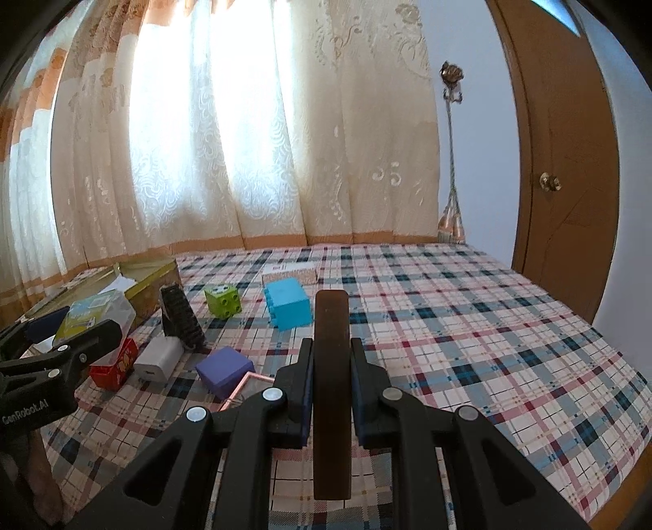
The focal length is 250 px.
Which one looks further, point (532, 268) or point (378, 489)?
point (532, 268)

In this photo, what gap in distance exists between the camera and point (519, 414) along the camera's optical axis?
0.431 feet

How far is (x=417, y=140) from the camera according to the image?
0.456 m

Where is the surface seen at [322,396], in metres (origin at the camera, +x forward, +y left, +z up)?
(0.090, 0.002, -0.045)

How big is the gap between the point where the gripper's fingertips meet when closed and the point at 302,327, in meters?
0.146

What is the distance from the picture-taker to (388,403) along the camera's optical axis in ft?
0.225

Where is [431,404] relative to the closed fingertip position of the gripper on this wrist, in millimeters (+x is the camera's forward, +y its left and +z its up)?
(33, -77, -57)

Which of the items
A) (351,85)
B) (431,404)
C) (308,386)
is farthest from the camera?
(351,85)

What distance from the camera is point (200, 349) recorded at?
0.233 m

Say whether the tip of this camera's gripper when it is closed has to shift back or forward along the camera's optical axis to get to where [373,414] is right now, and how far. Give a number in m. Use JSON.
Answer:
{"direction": "back", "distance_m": 0.062}

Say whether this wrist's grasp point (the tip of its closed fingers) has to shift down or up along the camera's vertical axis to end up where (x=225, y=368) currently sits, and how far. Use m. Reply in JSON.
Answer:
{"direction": "down", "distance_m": 0.034}

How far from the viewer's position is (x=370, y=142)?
0.459 m

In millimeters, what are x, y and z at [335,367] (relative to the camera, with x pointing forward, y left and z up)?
(97, -3, -35)

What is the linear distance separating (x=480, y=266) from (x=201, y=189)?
2.009ft

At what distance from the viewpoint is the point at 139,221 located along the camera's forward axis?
507 mm

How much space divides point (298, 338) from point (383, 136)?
0.436 metres

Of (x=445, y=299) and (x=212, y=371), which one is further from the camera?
(x=445, y=299)

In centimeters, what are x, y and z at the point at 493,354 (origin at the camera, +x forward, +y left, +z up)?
(20.2, -16.3, -7.3)

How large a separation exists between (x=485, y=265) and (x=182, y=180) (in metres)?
0.711

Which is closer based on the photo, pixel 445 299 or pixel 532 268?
pixel 445 299

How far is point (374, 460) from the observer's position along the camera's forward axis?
12.4 centimetres

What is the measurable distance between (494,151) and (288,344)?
2.349 feet

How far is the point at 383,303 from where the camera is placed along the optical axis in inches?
12.37

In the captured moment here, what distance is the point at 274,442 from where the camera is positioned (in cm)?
6.1

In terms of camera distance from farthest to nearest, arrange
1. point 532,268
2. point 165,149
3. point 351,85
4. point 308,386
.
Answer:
point 532,268 > point 165,149 > point 351,85 > point 308,386

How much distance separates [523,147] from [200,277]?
93.5 centimetres

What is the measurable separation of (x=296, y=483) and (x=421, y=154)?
0.578 metres
